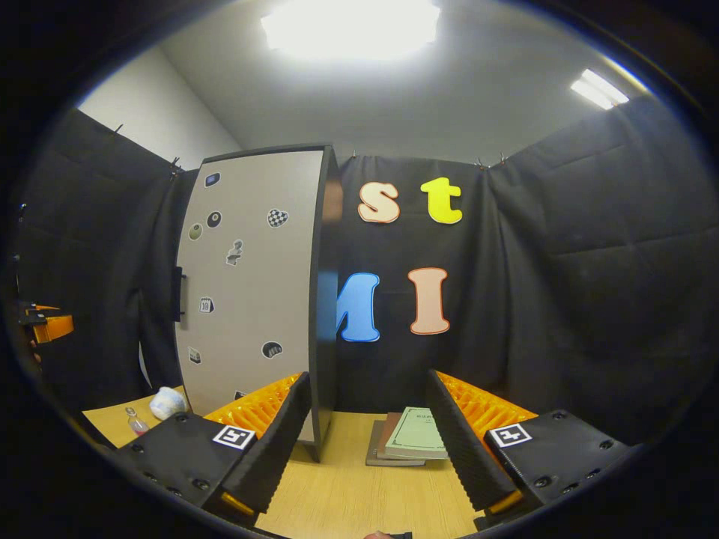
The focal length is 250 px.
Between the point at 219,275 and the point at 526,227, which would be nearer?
the point at 219,275

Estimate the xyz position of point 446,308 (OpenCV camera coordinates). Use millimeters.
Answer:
(339, 171, 871)

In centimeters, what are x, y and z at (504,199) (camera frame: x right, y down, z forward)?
(61.1, -34.2, 83.0)

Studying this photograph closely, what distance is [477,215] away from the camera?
94.0cm

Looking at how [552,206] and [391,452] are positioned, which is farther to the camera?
[552,206]

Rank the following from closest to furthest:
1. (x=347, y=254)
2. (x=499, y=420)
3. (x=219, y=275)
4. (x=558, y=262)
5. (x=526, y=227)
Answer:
(x=499, y=420) → (x=219, y=275) → (x=558, y=262) → (x=526, y=227) → (x=347, y=254)

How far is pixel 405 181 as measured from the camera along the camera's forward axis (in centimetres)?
103.3

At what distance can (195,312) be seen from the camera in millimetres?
372

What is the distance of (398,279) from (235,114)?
98.89 inches

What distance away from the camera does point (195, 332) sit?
367 millimetres

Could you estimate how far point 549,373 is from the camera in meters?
0.50

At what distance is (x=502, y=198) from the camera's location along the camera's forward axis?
2.781 ft

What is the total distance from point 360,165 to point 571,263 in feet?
3.37

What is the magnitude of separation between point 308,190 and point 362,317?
0.63m

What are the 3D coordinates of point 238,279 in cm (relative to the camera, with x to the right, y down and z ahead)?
(-21.3, 1.9, 37.8)

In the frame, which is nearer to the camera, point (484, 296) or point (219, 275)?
point (219, 275)

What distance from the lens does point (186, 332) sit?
1.203ft

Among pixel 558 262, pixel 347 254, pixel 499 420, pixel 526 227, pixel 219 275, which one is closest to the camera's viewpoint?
pixel 499 420

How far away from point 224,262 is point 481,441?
44.5cm

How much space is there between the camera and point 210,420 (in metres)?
0.07

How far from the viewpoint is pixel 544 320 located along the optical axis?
58.7 cm

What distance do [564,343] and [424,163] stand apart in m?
1.07

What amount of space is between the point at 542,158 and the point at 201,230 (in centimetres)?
114.2
